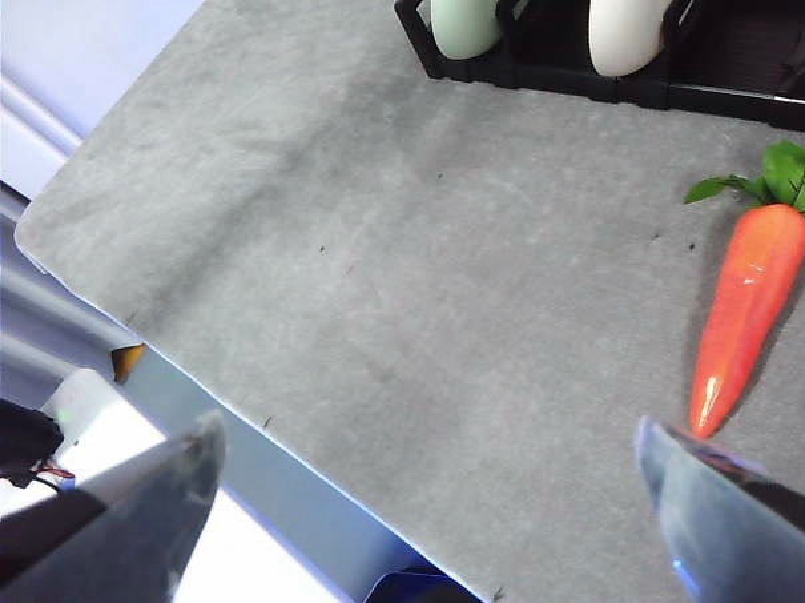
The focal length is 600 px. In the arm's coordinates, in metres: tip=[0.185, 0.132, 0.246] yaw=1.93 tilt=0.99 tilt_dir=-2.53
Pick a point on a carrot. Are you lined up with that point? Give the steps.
Carrot: at (745, 312)
Going straight down, the gripper lands at: (585, 595)
Error right in the image: about 0.109 m
Error up in the image: about 0.133 m
Image right, in the arm's axes = (cos(yaw), sin(yaw)) = (cos(1.93), sin(1.93)) = (-0.352, 0.936)
Image up, in the arm's axes = (-sin(yaw), cos(yaw)) = (-0.936, -0.352)
Move = error right * image right + error up * image up = 0.109 * (-0.352, 0.936) + 0.133 * (-0.936, -0.352) = (-0.163, 0.055) m
Goal = tip + move = (0.185, 0.132) + (-0.163, 0.055) = (0.022, 0.187) m
Distance to move = sqrt((-0.163)^2 + 0.055^2) = 0.172 m
Lined up (within 0.02 m)? 0.172 >= 0.02, so no
